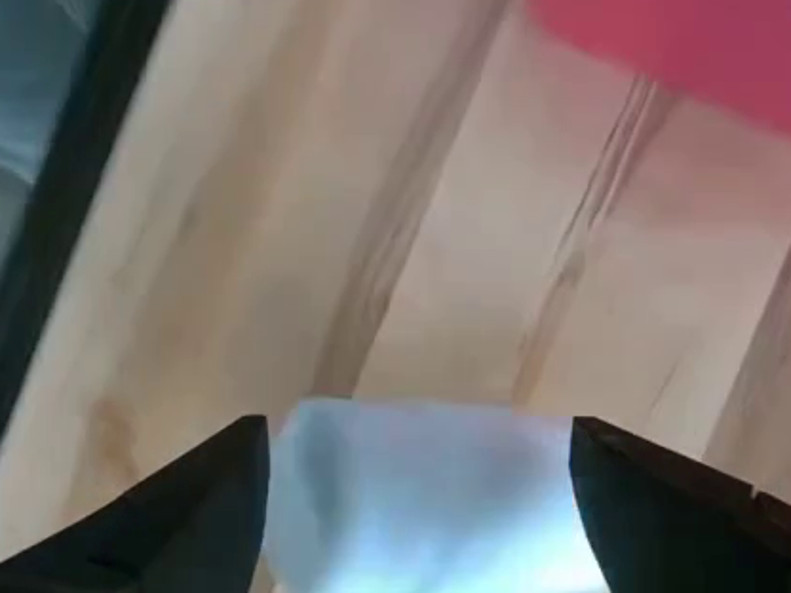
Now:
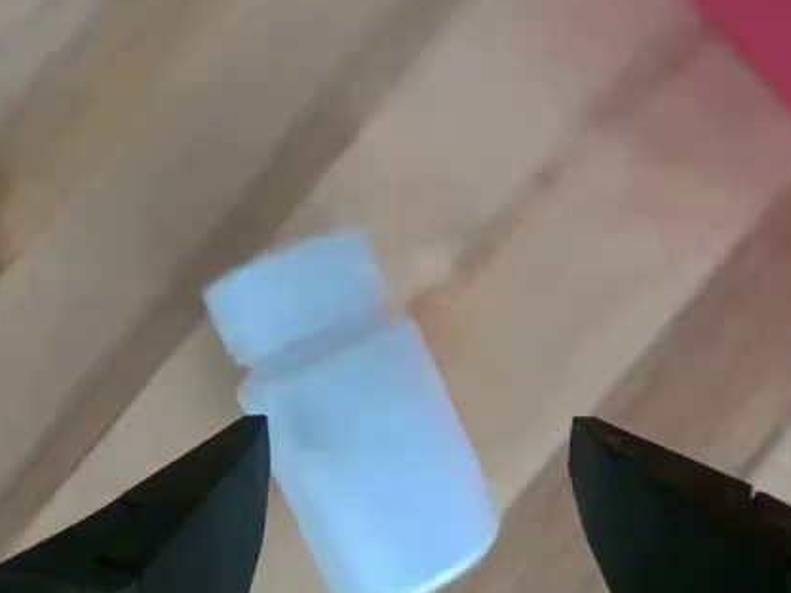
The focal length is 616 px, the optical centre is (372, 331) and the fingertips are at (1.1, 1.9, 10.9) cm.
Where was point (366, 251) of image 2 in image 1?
[434, 396]
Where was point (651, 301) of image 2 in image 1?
[716, 351]
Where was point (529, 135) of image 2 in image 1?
[541, 242]
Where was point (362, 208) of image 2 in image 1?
[417, 360]
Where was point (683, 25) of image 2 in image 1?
[650, 99]
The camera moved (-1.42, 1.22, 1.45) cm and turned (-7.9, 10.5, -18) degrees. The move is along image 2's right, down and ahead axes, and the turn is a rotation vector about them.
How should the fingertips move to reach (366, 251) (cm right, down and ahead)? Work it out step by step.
Same point in image 1: (434, 396)
Lens distortion: small
Corrected for the turn = (434, 396) rotated by (7.9, -10.5, 18) degrees = (313, 310)
Parallax in y = 310 - 251 = 59 px
Pixels from centre = 310 - 331 = -21 px
Depth = (focal length * move down - pixels from centre * move ahead) / parallax = (616 * 1.22 - (-21) * 1.45) / 59 = (751.52 - (-30.45)) / 59 = 781.97 / 59 = 13.3 cm
Right of the camera = (x - centre x) * depth / focal length = (366 - 372) * 13.3 / 616 = -0.1 cm
Down from the camera = (y - centre y) * depth / focal length = (251 - 331) * 13.3 / 616 = -1.7 cm
From the fingertips = (right, down, depth) - fingertips = (-0.1, -1.7, 13.3) - (1.1, 1.9, 10.9) = (-1.2, -3.6, 2.4) cm
Between the fingers? no
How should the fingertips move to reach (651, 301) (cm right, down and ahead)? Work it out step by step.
Same point in image 1: (716, 351)
Lens distortion: small
Corrected for the turn = (716, 351) rotated by (7.9, -10.5, 18) degrees = (572, 349)
Parallax in x = 572 - 651 = -79 px
Pixels from centre = 572 - 372 = 200 px
Depth = (focal length * move right - pixels from centre * move ahead) / parallax = (616 * (-1.42) - 200 * 1.45) / (-79) = (-874.72 - 290) / (-79) = -1164.72 / (-79) = 14.7 cm
Right of the camera = (x - centre x) * depth / focal length = (651 - 372) * 14.7 / 616 = 6.7 cm
Down from the camera = (y - centre y) * depth / focal length = (301 - 331) * 14.7 / 616 = -0.7 cm
From the fingertips = (right, down, depth) - fingertips = (6.7, -0.7, 14.7) - (1.1, 1.9, 10.9) = (5.6, -2.6, 3.8) cm
Between the fingers? no
